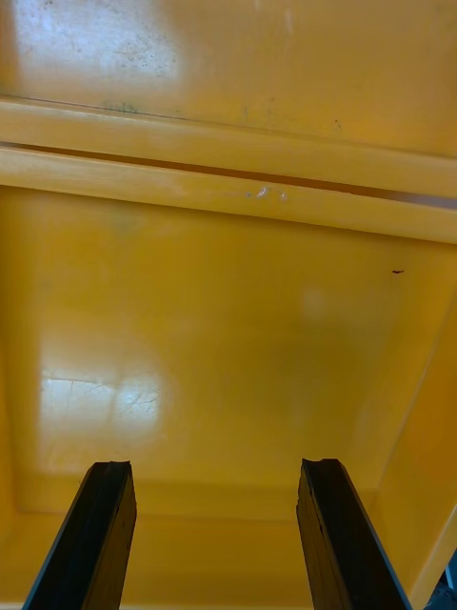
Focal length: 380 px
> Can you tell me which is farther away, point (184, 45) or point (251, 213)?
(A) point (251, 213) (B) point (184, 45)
B
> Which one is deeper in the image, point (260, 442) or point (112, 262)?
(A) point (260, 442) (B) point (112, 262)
A
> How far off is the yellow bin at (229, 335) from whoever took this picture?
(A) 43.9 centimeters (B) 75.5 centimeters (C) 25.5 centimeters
C
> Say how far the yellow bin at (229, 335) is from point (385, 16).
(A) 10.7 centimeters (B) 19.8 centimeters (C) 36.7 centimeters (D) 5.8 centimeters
B
